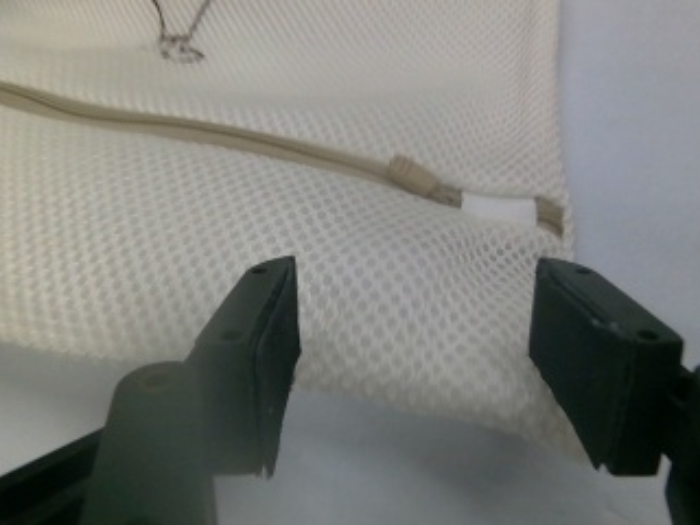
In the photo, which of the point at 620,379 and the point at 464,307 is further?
the point at 464,307

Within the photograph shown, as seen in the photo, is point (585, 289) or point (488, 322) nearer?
point (585, 289)

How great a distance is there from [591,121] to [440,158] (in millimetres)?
78

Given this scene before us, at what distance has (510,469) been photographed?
0.452 ft

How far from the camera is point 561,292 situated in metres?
0.09

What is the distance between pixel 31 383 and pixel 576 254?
206 millimetres

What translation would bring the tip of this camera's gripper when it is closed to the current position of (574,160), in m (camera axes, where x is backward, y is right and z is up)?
(-0.082, 0.079, 0.049)

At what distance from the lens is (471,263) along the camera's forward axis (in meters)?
0.14

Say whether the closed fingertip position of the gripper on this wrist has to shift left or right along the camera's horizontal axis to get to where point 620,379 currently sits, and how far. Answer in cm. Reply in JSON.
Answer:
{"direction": "right", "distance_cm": 2.6}

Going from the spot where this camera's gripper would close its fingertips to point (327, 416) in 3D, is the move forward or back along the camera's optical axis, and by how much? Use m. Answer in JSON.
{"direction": "forward", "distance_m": 0.043}

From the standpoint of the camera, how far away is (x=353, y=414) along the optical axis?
15.4cm

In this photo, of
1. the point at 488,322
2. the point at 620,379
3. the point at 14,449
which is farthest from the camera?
the point at 14,449

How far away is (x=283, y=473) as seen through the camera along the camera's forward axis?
0.15 meters

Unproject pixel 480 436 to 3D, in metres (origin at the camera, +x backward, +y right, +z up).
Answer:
(-0.144, 0.040, -0.053)

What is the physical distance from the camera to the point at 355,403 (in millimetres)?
156

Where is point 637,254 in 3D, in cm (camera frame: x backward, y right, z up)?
(-16.7, 10.5, 0.3)

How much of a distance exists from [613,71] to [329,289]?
18.3 centimetres

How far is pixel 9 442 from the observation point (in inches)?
6.62

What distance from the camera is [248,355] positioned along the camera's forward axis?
0.07m

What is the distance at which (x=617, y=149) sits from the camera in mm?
193

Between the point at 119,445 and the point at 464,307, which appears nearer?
the point at 119,445

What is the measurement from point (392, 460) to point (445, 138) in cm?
11.9

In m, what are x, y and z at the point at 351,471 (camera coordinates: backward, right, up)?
(-0.145, 0.001, -0.064)

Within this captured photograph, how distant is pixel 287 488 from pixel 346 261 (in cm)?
7.2

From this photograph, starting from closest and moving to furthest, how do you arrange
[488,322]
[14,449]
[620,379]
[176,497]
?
1. [176,497]
2. [620,379]
3. [488,322]
4. [14,449]

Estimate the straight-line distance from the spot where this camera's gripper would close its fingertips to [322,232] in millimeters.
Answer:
46
